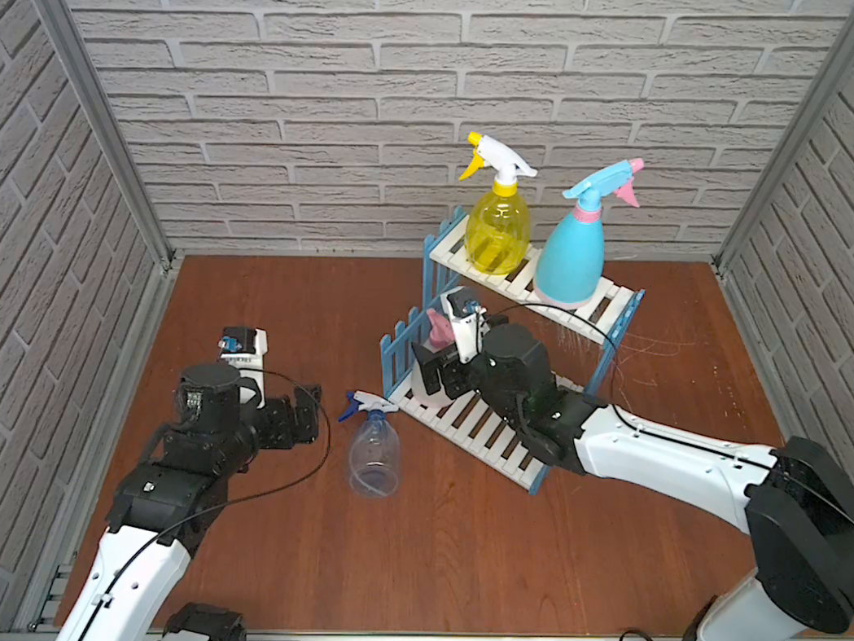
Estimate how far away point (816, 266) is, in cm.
99.8
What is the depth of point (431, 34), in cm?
90.9
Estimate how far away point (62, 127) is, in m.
0.918
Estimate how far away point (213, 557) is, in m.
0.848
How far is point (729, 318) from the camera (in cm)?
113.9
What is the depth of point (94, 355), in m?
1.020
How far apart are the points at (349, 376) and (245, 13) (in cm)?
60.2
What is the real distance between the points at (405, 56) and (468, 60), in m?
0.102
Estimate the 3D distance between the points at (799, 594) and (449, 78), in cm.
82.6
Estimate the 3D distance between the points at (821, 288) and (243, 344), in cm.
93.0
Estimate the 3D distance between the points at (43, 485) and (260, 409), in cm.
46.2
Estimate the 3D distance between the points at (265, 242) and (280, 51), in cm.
42.1
